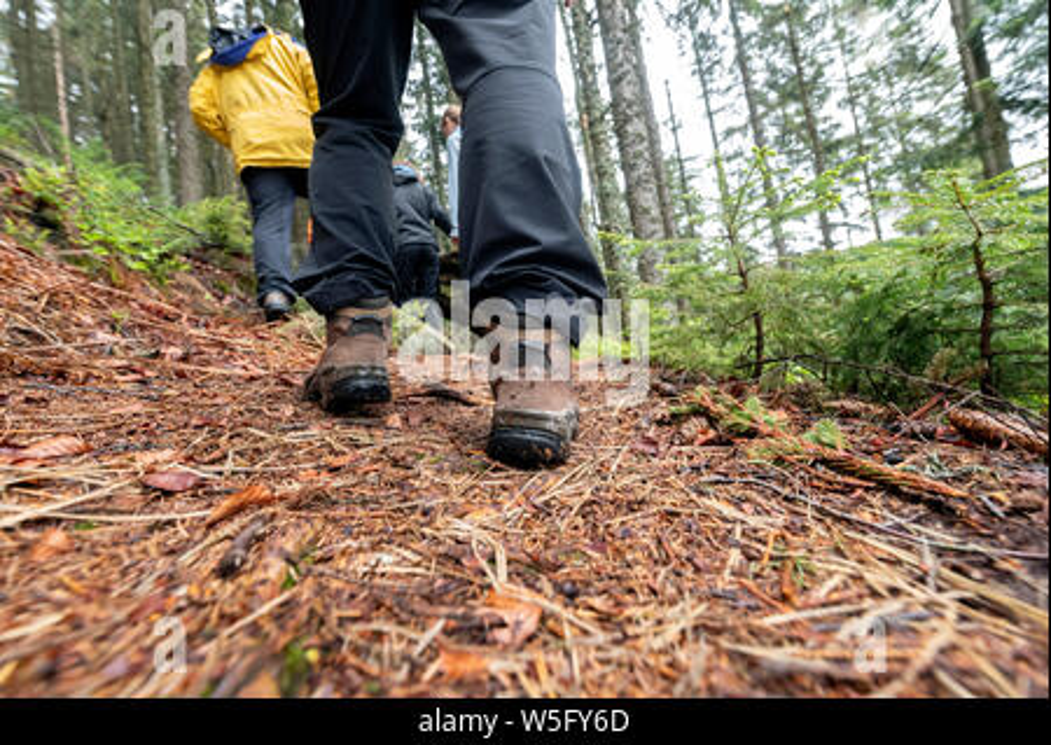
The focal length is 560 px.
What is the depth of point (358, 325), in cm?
75.4
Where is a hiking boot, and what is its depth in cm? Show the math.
Location: (533, 402)
Opposite edges: (533, 332), (533, 468)
Size in pixels = 468 - 332 = 136 px
Physical size ≈ 14.8 cm
Depth = focal length × physical size / size in pixels = 560 × 14.8 / 136 = 60.9 cm
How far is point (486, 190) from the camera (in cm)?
62.6
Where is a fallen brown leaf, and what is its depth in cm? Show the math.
Location: (241, 503)
Opposite edges: (206, 521), (269, 491)
Size in pixels = √((269 - 206)² + (521 - 491)²) = 70 px
Physical size ≈ 6.1 cm
Depth = focal length × physical size / size in pixels = 560 × 6.1 / 70 = 48.8 cm
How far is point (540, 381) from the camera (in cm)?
61.5
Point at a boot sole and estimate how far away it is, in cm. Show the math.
Location: (529, 447)
Opposite edges: (489, 444), (568, 451)
Size in pixels = √((568 - 489)² + (451 - 444)²) = 79 px
Physical size ≈ 8.5 cm
Depth = focal length × physical size / size in pixels = 560 × 8.5 / 79 = 60.3 cm
